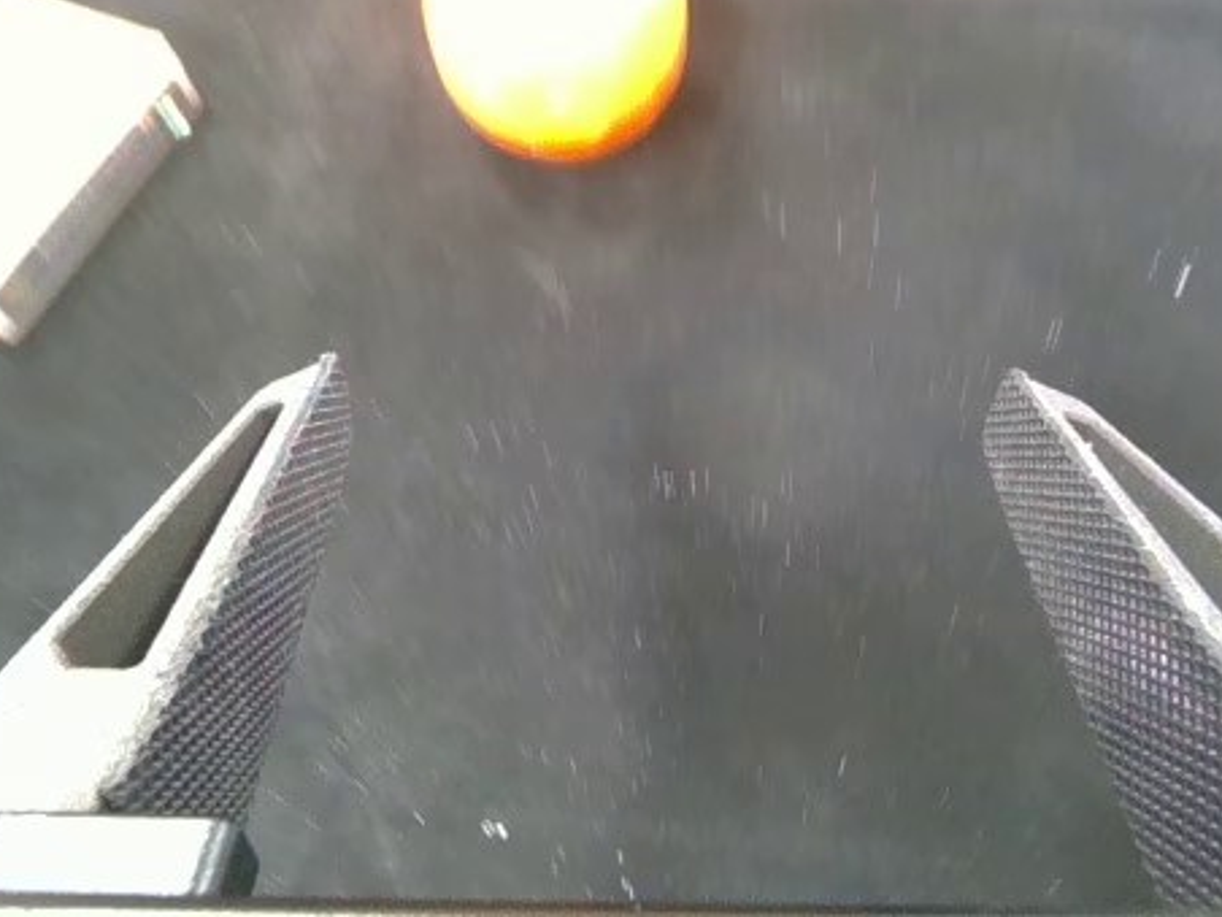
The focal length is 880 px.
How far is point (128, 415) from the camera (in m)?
0.22
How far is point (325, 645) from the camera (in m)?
0.20
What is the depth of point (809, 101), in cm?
26.9
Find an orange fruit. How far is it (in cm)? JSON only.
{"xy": [550, 14], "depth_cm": 21.2}
